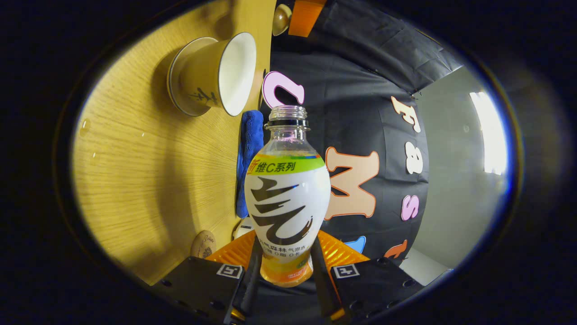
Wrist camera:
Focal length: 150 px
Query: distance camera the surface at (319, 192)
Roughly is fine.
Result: 8 cm
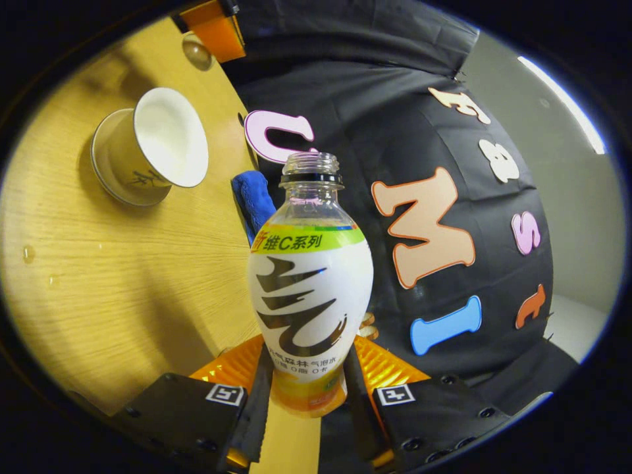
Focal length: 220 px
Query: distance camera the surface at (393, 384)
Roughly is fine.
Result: 7 cm
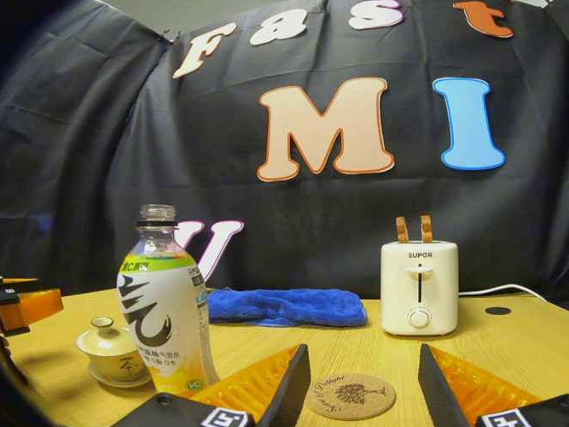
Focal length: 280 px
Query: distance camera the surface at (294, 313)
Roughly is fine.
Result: 50 cm
